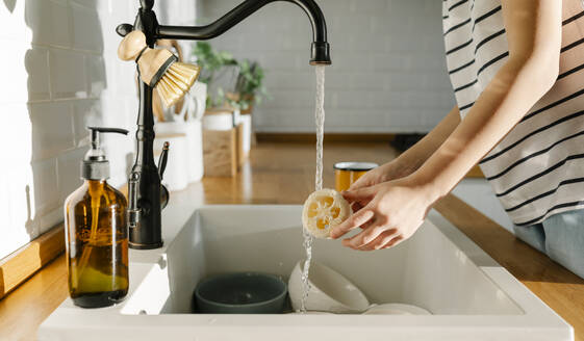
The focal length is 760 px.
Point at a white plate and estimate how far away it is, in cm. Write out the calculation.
Location: (396, 310)
Edges: (365, 311), (431, 314)
Span in pixels = sqrt((431 - 365)^2 + (314 - 311)^2) = 66 px
True span: about 9.3 cm
Distance from the camera = focal length * true span / span in pixels = 760 * 9.3 / 66 = 107.1 cm
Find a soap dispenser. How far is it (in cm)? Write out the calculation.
Location: (96, 233)
Edges: (96, 127), (96, 306)
Span in pixels = 306 - 127 = 179 px
True span: about 20.2 cm
Distance from the camera = focal length * true span / span in pixels = 760 * 20.2 / 179 = 85.8 cm
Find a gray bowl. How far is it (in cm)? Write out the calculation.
Location: (240, 294)
Edges: (195, 295), (286, 292)
Span in pixels = sqrt((286 - 195)^2 + (295 - 292)^2) = 91 px
True span: about 14.2 cm
Distance from the camera = focal length * true span / span in pixels = 760 * 14.2 / 91 = 118.6 cm
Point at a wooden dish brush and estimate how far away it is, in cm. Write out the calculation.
Location: (158, 68)
Edges: (123, 40), (187, 90)
Span in pixels = sqrt((187 - 123)^2 + (90 - 40)^2) = 81 px
True span: about 10.1 cm
Distance from the camera = focal length * true span / span in pixels = 760 * 10.1 / 81 = 94.8 cm
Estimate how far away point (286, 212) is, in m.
1.274
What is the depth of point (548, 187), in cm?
107.1
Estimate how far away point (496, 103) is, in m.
0.852
